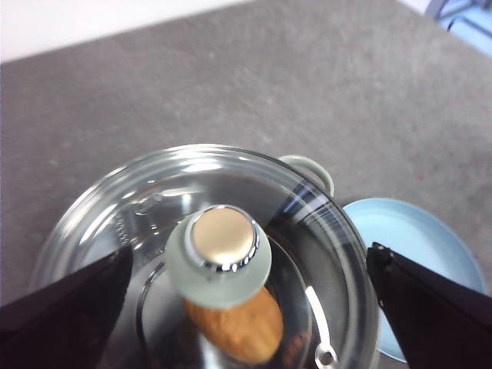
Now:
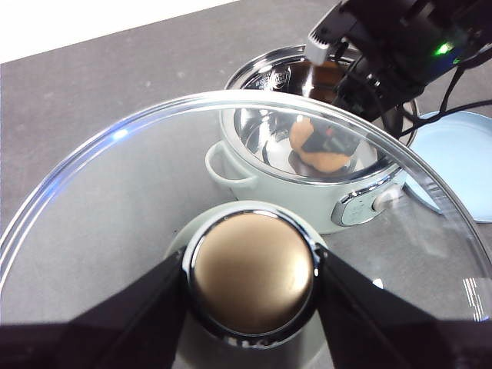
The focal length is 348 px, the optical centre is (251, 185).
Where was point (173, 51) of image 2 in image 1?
out of view
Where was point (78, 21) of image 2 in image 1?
out of view
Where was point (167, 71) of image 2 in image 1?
out of view
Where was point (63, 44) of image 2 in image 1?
out of view
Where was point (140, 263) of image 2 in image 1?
out of view
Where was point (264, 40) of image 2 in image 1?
[116, 105]
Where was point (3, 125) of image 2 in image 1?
out of view
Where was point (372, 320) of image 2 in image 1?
on the gripper
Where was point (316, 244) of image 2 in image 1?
moved
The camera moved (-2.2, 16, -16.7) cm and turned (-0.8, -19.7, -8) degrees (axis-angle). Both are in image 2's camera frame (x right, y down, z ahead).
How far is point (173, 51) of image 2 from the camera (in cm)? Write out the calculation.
Match in image 1: out of view, so can't triangulate
Estimated depth ≈ 72.6 cm
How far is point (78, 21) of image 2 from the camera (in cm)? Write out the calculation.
Match in image 1: out of view, so can't triangulate
Estimated depth ≈ 73.2 cm
